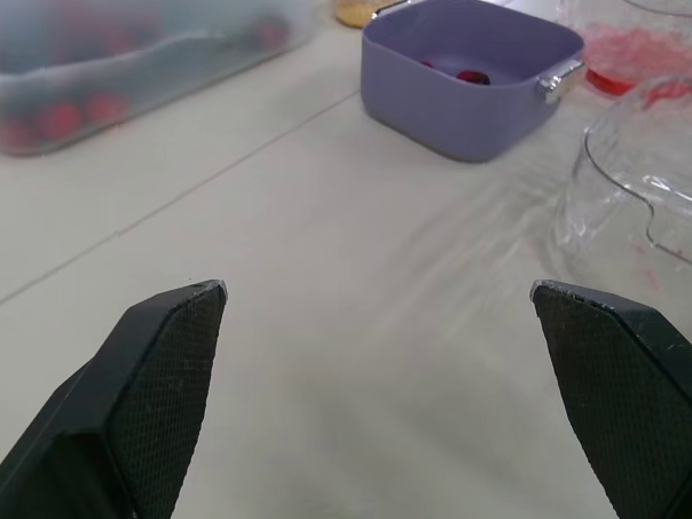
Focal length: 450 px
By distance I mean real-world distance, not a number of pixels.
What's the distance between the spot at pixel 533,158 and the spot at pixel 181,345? 31.9 cm
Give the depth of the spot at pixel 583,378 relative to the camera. 8.3 cm
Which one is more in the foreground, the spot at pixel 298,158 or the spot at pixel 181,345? The spot at pixel 181,345
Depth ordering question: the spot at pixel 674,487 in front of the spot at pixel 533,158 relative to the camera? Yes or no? Yes
